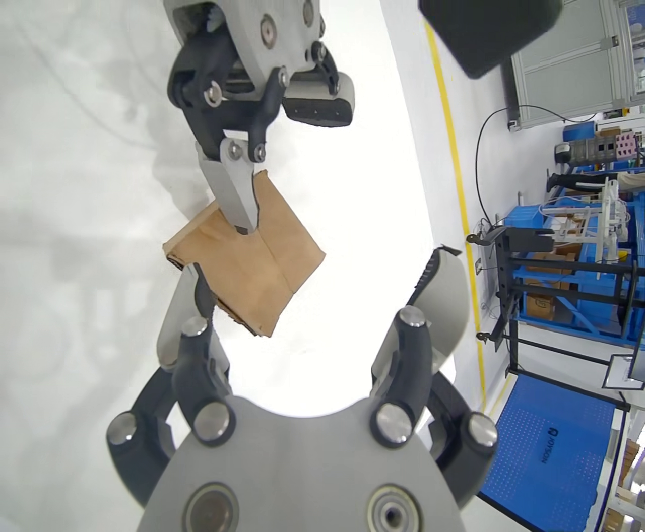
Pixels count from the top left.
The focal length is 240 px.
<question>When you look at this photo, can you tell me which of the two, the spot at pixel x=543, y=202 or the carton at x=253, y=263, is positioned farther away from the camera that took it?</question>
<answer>spot at pixel x=543, y=202</answer>
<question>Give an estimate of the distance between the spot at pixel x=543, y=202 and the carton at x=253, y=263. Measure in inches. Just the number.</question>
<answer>190.4</answer>
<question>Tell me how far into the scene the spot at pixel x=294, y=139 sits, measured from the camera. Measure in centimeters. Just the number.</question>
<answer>25.8</answer>
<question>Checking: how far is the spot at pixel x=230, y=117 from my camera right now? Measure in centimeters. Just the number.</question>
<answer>11.4</answer>
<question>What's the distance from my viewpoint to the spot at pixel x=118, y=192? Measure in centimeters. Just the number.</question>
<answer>18.5</answer>
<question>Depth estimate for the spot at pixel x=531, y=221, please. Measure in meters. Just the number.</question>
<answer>2.217</answer>
